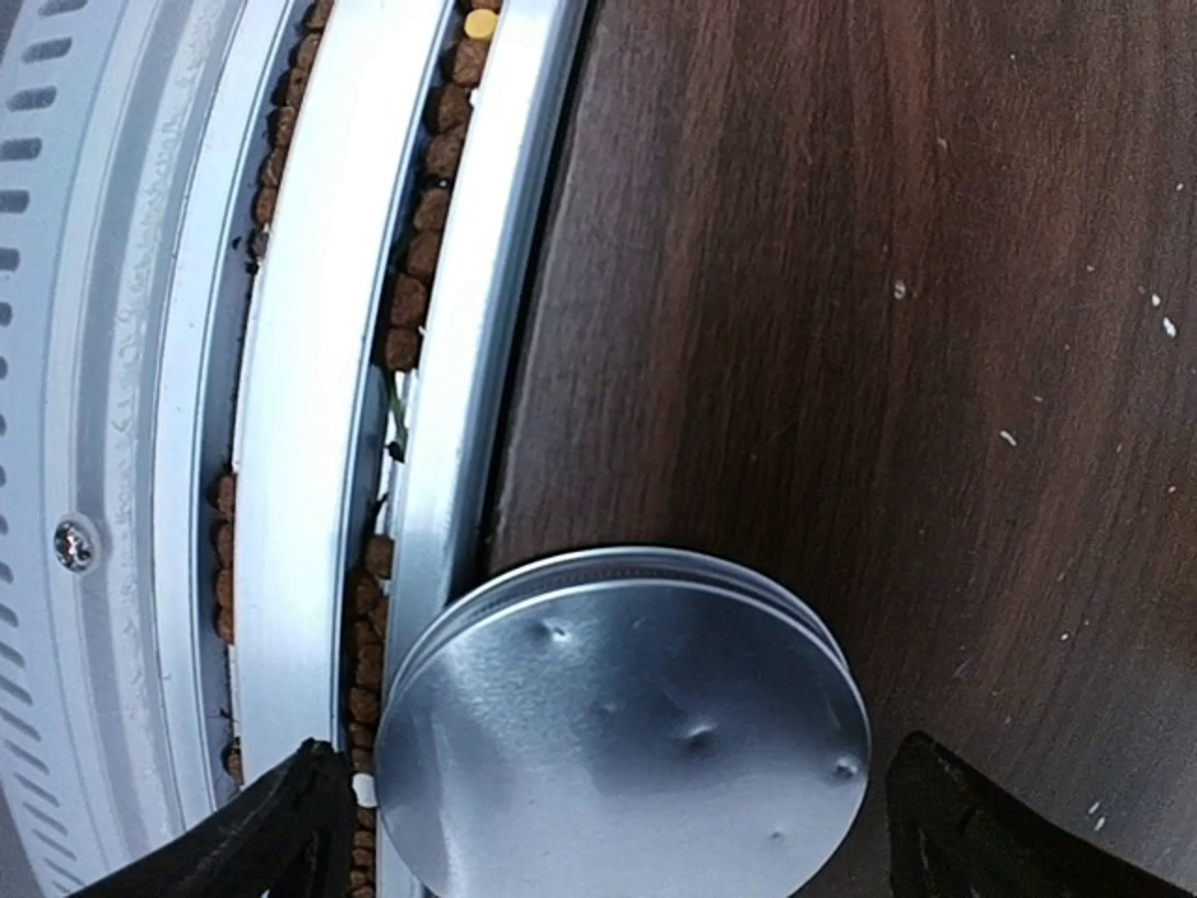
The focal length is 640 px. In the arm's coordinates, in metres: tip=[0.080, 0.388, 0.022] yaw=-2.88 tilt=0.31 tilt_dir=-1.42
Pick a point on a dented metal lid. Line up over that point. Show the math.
Dented metal lid: at (627, 721)
Going straight down, the gripper lands at: (618, 784)
Offset right in the image: about 0.001 m
Offset up in the image: about 0.015 m
Image right, in the arm's axes = (cos(yaw), sin(yaw)) = (cos(-2.88), sin(-2.88)) = (-0.966, -0.259)
Image up, in the arm's axes = (-sin(yaw), cos(yaw)) = (0.259, -0.966)
Move = offset right * image right + offset up * image up = 0.001 * (-0.966, -0.259) + 0.015 * (0.259, -0.966) = (0.003, -0.015) m
Target = tip + move = (0.080, 0.388) + (0.003, -0.015) = (0.083, 0.373) m
Distance to move = sqrt(0.003^2 + (-0.015)^2) = 0.015 m
Lined up before the move (within 0.02 m)? 0.015 < 0.02, so yes
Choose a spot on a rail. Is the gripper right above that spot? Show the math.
Rail: at (300, 468)
Going straight down, the gripper lands at: (618, 784)
Offset right in the image: about -0.051 m
Offset up in the image: about 0.051 m
Image right, in the arm's axes = (cos(yaw), sin(yaw)) = (cos(-2.88), sin(-2.88)) = (-0.966, -0.259)
Image up, in the arm's axes = (-sin(yaw), cos(yaw)) = (0.259, -0.966)
Move = offset right * image right + offset up * image up = -0.051 * (-0.966, -0.259) + 0.051 * (0.259, -0.966) = (0.062, -0.036) m
Target = tip + move = (0.080, 0.388) + (0.062, -0.036) = (0.142, 0.352) m
Distance to move = sqrt(0.062^2 + (-0.036)^2) = 0.072 m
Lined up (within 0.02 m)? 0.072 >= 0.02, so no
